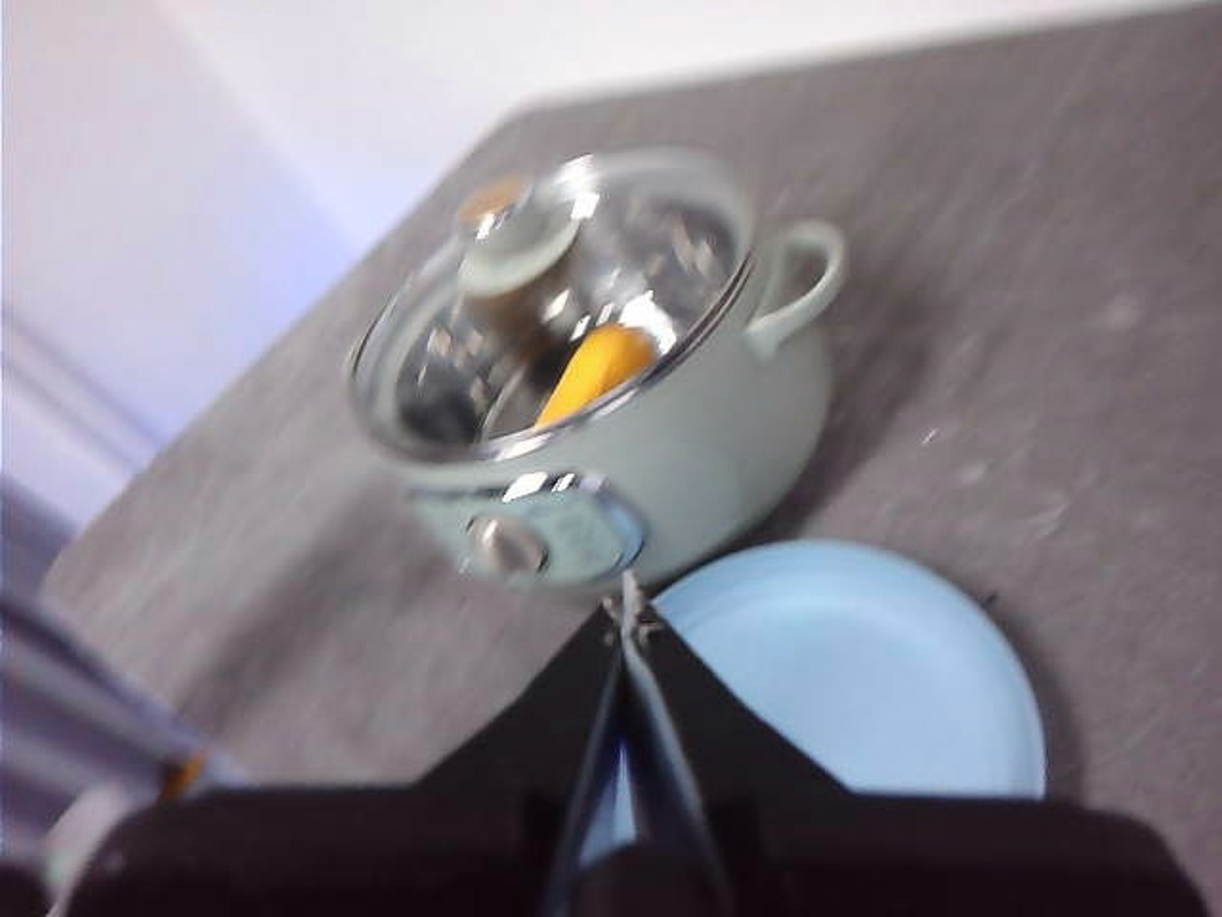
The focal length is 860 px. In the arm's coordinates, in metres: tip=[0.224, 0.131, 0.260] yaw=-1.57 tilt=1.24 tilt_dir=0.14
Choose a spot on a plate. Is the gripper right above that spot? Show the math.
Plate: pixel (839, 669)
Spot straight below the gripper: below the picture
Gap right in the picture ≈ 0.007 m
Gap up in the picture ≈ 0.142 m
Picture right, in the arm's axes = (cos(yaw), sin(yaw)) = (cos(-1.57), sin(-1.57)) = (0.001, -1.000)
Picture up, in the arm's axes = (-sin(yaw), cos(yaw)) = (1.000, 0.001)
Move = gap right × picture right + gap up × picture up = 0.007 × (0.001, -1.000) + 0.142 × (1.000, 0.001) = (0.142, -0.007) m
Goal = tip + move = (0.224, 0.131) + (0.142, -0.007) = (0.366, 0.124) m
Distance to move = √(0.142² + (-0.007)²) = 0.142 m
Lined up (within 0.02 m)? 0.142 ≥ 0.02, so no
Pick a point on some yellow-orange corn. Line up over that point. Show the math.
Yellow-orange corn: pixel (592, 367)
Spot straight below the gripper: below the picture
Gap right in the picture ≈ -0.083 m
Gap up in the picture ≈ 0.308 m
Picture right, in the arm's axes = (cos(yaw), sin(yaw)) = (cos(-1.57), sin(-1.57)) = (0.001, -1.000)
Picture up, in the arm's axes = (-sin(yaw), cos(yaw)) = (1.000, 0.001)
Move = gap right × picture right + gap up × picture up = -0.083 × (0.001, -1.000) + 0.308 × (1.000, 0.001) = (0.308, 0.083) m
Goal = tip + move = (0.224, 0.131) + (0.308, 0.083) = (0.532, 0.214) m
Distance to move = √(0.308² + 0.083²) = 0.319 m
Lined up before moving (within 0.02 m)? 0.319 ≥ 0.02, so no
